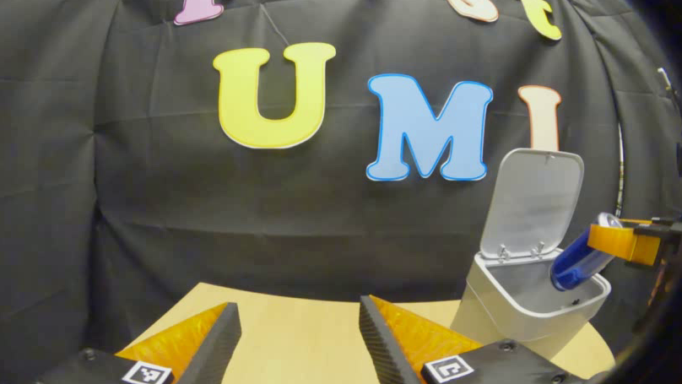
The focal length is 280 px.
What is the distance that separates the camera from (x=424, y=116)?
73.3 cm

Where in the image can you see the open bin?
(535, 295)

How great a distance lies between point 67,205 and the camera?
1.785ft

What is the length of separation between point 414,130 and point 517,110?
0.399 metres

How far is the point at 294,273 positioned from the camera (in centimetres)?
82.7

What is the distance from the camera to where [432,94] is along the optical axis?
0.720m

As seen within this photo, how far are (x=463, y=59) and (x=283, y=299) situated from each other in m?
1.005

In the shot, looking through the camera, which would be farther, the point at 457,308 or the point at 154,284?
the point at 154,284

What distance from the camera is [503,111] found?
72.6 centimetres

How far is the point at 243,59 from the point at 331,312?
879mm

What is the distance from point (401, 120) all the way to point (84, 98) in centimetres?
108.2

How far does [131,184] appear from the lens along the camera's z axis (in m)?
0.742

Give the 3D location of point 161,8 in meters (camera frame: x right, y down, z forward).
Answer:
(-0.644, -0.812, 0.626)

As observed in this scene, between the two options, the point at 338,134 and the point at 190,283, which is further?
the point at 190,283

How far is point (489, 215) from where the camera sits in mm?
411

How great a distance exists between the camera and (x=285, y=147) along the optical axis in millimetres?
742

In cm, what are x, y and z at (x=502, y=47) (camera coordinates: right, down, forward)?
(58.7, -53.6, 67.9)
